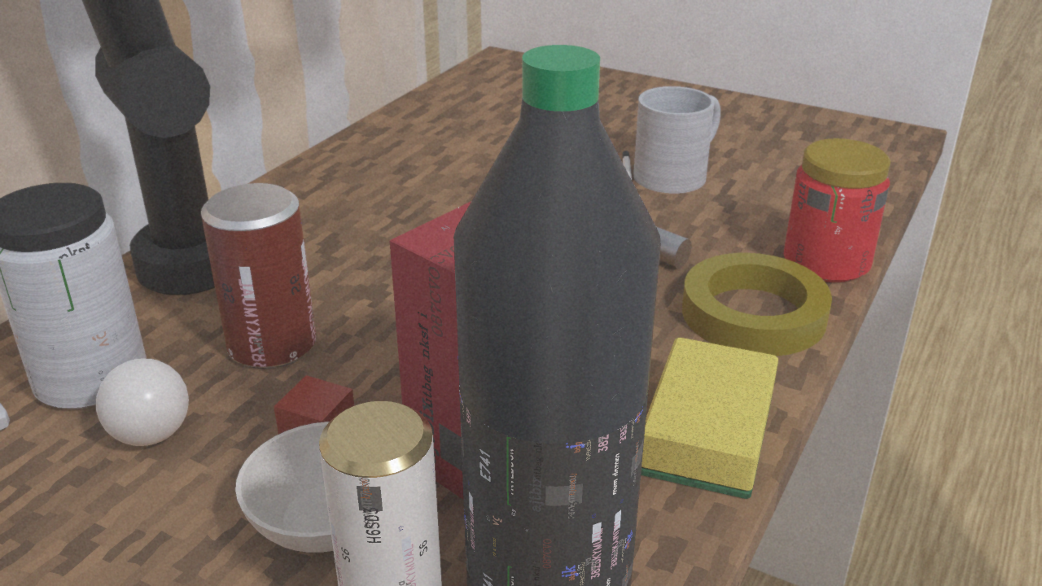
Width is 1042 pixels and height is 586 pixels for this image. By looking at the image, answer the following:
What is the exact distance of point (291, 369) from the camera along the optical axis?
73.6cm

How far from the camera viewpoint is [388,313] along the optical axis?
2.620ft

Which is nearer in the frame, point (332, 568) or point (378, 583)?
point (378, 583)

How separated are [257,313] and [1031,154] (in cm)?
274.1

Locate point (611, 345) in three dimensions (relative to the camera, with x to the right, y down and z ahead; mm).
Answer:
(37, 22, 412)

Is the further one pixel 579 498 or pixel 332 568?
pixel 332 568

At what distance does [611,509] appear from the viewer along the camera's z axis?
0.466 metres

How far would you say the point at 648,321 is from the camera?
1.402 ft

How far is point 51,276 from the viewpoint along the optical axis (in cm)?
63.5

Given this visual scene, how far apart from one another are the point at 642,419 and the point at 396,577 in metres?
0.144

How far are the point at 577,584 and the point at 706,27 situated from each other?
859mm

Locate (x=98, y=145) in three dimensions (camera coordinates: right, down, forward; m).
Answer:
(-0.406, -0.142, 0.967)

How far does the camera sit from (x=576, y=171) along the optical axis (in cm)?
38.9

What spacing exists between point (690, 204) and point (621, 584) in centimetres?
51.9

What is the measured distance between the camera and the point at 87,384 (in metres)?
0.682

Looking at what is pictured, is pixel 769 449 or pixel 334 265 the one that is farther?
pixel 334 265

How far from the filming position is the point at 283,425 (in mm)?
648

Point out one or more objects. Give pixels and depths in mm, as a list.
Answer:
- jar [838,208]: 798 mm
- can [260,274]: 690 mm
